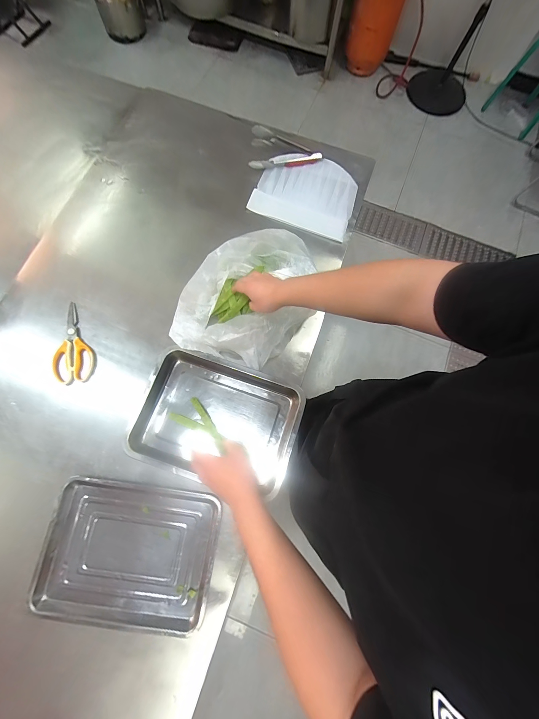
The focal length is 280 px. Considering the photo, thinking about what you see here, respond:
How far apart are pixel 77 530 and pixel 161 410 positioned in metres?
0.29

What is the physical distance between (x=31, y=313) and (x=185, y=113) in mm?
769

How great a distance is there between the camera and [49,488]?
0.62m

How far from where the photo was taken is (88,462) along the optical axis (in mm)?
630

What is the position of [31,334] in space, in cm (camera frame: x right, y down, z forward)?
(-58.8, -6.2, 69.8)

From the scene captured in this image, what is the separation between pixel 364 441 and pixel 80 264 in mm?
829

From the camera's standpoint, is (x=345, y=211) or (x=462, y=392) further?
(x=345, y=211)

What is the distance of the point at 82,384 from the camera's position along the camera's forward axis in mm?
669

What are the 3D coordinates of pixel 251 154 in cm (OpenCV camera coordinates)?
(-5.4, -63.1, 86.8)

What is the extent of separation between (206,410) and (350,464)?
0.43 meters

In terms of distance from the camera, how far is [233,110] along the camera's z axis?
219.0 centimetres

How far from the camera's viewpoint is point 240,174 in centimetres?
86.4

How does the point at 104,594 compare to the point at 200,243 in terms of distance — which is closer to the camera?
the point at 104,594

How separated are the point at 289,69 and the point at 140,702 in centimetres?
319.4

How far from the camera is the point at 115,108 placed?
91.1 centimetres

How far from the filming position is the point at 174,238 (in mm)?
782

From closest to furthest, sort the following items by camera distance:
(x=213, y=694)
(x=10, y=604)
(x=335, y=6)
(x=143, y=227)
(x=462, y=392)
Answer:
(x=462, y=392)
(x=10, y=604)
(x=143, y=227)
(x=213, y=694)
(x=335, y=6)

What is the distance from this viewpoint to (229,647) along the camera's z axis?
1.48 meters

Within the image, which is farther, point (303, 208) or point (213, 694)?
point (213, 694)

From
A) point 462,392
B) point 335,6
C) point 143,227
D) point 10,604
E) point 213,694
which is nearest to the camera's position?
point 462,392

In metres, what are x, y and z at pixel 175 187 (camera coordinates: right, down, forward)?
(-0.265, -0.486, 0.796)

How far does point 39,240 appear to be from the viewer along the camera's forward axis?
77.5cm

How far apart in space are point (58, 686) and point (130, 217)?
1040 mm
